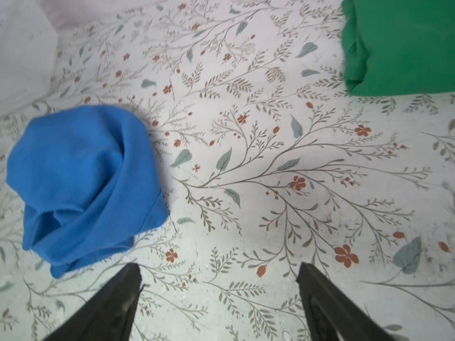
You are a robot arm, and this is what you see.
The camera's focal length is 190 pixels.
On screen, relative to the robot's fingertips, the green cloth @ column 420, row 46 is higher.
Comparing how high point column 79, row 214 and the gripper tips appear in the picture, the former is higher.
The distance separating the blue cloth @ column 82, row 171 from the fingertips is 204 millimeters.
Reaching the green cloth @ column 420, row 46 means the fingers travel 192 millimeters right, 101 millimeters up and 145 millimeters forward.
